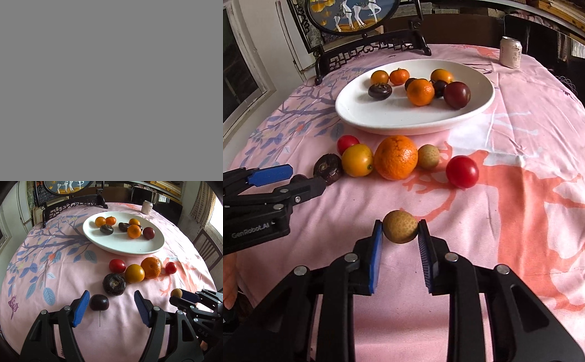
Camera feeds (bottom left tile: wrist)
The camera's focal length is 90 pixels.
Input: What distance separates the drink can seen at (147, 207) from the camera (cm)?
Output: 38.6 cm
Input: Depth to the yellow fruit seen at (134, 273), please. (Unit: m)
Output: 0.144 m
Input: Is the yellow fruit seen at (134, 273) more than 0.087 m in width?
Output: no
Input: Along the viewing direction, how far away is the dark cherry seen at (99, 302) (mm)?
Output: 119 mm
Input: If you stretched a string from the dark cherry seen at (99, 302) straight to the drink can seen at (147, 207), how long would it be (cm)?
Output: 55.1 cm
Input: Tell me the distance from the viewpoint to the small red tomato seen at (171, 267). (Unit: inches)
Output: 6.7 in
